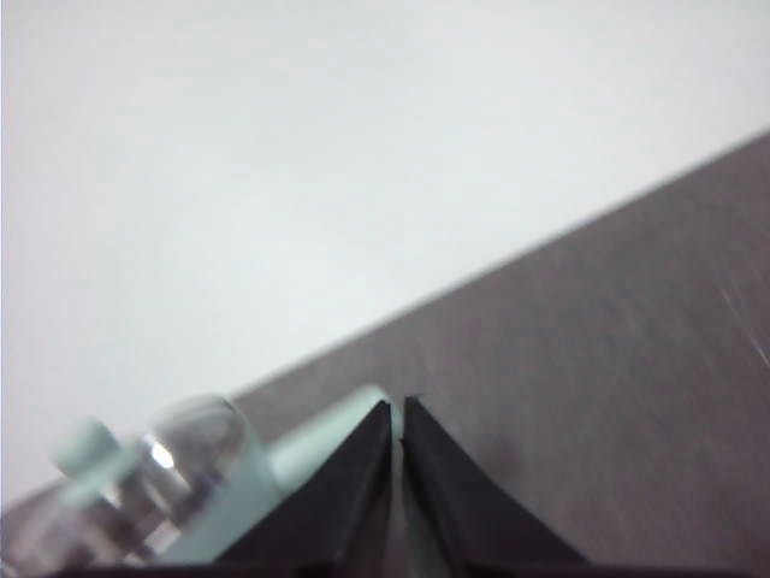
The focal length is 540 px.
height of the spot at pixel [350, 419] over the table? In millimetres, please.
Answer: 119 millimetres
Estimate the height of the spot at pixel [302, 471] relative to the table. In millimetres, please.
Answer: 106 millimetres
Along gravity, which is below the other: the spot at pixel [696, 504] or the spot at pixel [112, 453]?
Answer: the spot at pixel [696, 504]
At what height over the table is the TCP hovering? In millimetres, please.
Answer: 195 millimetres
